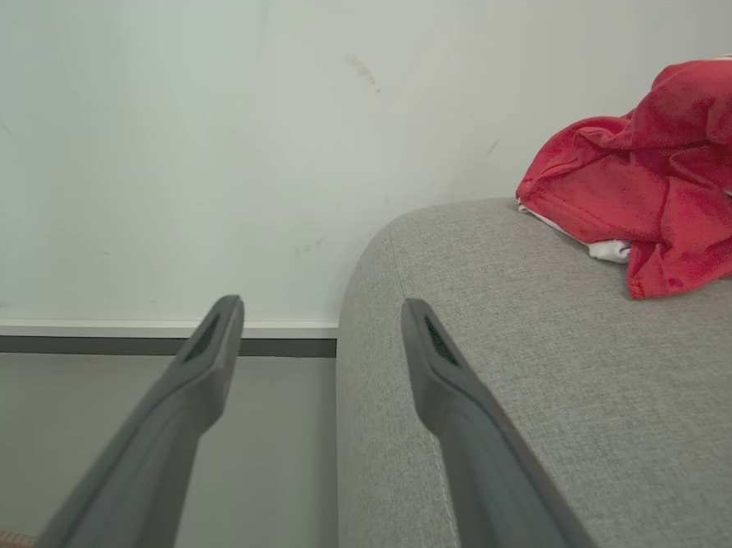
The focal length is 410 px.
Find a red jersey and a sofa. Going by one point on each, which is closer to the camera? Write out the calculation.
Red jersey: pixel (691, 170), depth ~ 22.3 cm
Sofa: pixel (543, 416), depth ~ 17.2 cm
Comparison: 17.2 < 22.3
Closer: sofa
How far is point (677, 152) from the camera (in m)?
0.227
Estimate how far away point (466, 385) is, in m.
0.078
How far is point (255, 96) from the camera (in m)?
0.446
